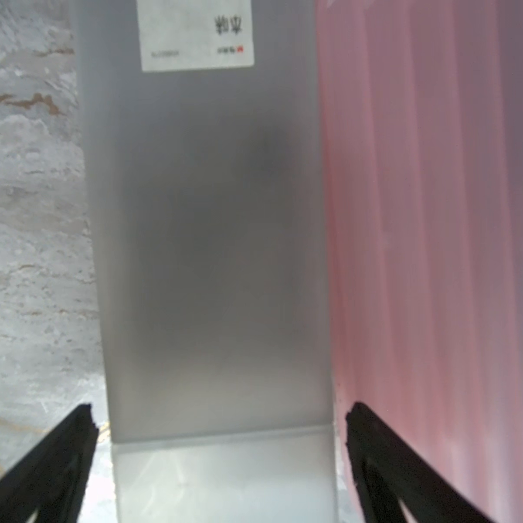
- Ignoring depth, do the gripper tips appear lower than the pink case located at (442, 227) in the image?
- Yes.
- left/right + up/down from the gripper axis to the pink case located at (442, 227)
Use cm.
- Right by 8.2 centimetres, up by 4.8 centimetres.
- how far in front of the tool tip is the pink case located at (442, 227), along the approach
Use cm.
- Approx. 4.2 centimetres.
